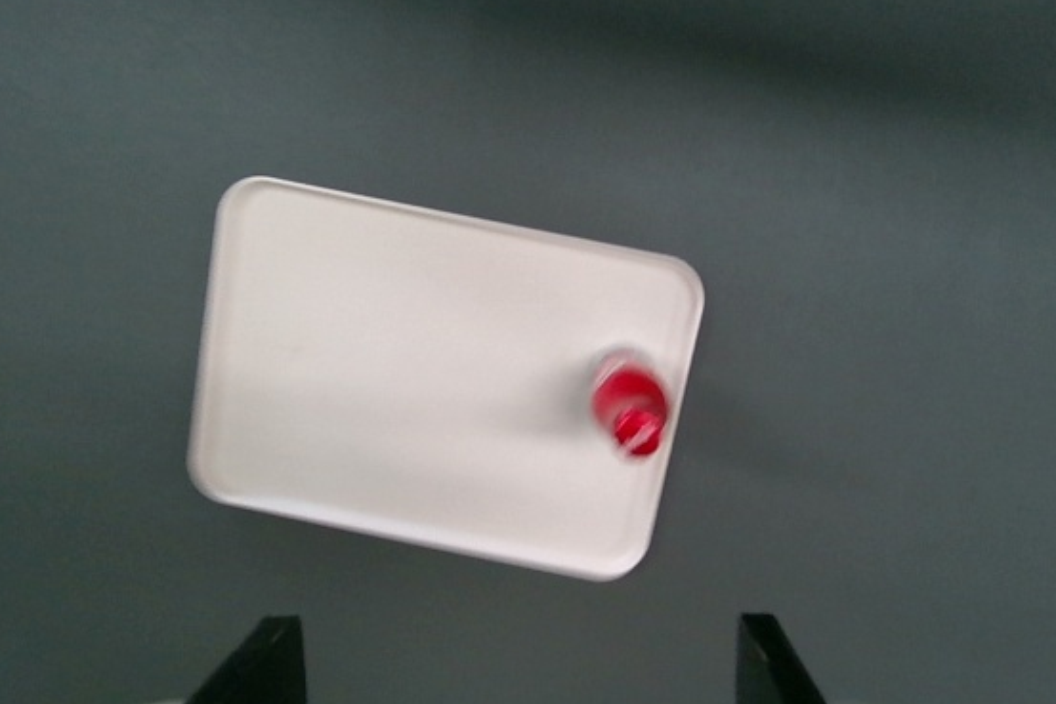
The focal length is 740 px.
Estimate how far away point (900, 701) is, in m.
0.644
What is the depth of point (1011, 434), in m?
0.601
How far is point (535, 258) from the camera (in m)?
0.581
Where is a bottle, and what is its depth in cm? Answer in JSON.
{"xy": [629, 393], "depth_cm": 46.2}
